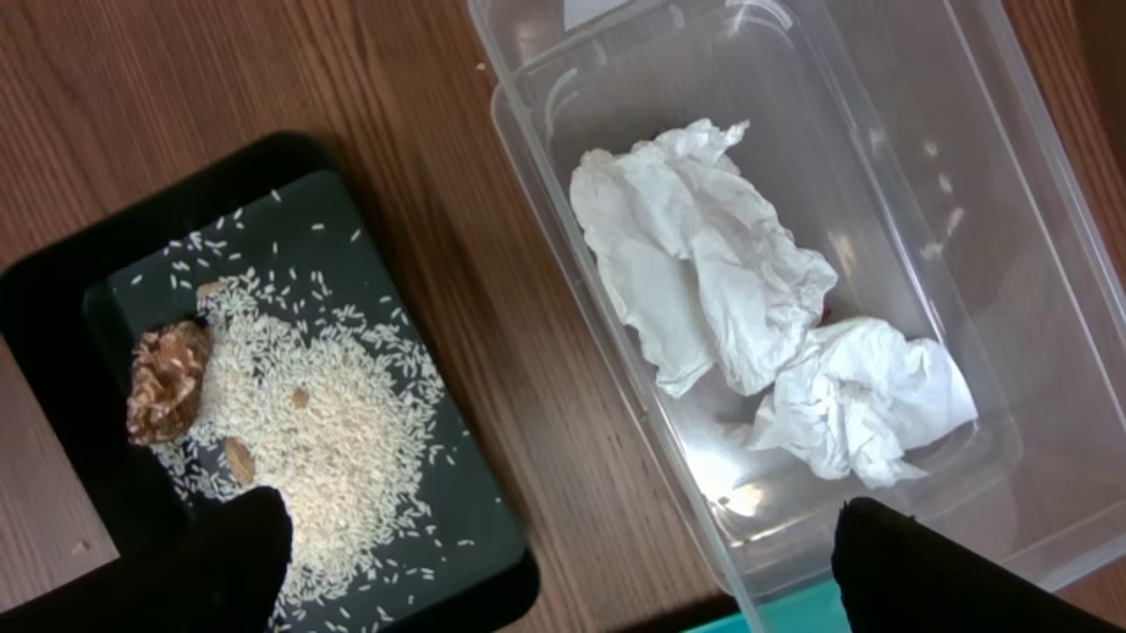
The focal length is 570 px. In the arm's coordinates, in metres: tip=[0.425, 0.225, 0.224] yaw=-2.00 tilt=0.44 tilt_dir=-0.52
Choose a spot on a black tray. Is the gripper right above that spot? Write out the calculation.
Black tray: at (76, 310)
Where the gripper would land: (545, 369)
Gap right in the image ~ -0.260 m
Gap up in the image ~ 0.030 m
Image right, in the arm's axes = (cos(yaw), sin(yaw)) = (cos(-2.00), sin(-2.00)) = (-0.416, -0.909)
Image up, in the arm's axes = (-sin(yaw), cos(yaw)) = (0.909, -0.416)
Move = gap right * image right + gap up * image up = -0.260 * (-0.416, -0.909) + 0.030 * (0.909, -0.416) = (0.135, 0.224) m
New position = tip + move = (0.425, 0.225) + (0.135, 0.224) = (0.560, 0.449) m
Length of the move = sqrt(0.135**2 + 0.224**2) = 0.262 m
Lined up (within 0.02 m)? 0.262 >= 0.02, so no
